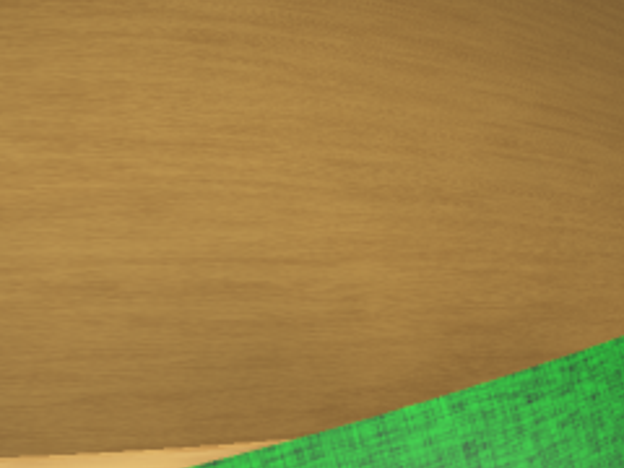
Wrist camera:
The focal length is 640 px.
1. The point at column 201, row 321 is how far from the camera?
90.4 cm
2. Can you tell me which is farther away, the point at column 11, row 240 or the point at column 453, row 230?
the point at column 453, row 230
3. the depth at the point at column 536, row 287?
120.5 cm
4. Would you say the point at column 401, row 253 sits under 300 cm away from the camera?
yes
